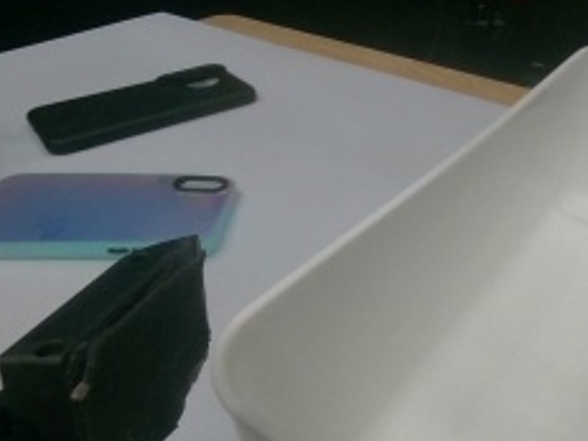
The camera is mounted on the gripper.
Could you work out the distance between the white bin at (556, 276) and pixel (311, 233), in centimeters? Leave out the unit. 13.5
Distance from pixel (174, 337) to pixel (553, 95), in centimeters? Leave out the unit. 22.8
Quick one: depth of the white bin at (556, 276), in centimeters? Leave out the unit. 26.5
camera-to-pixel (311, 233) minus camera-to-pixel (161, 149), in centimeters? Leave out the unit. -9.9
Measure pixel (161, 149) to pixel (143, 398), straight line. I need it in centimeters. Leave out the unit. 35.7
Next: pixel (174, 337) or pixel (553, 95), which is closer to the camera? pixel (174, 337)
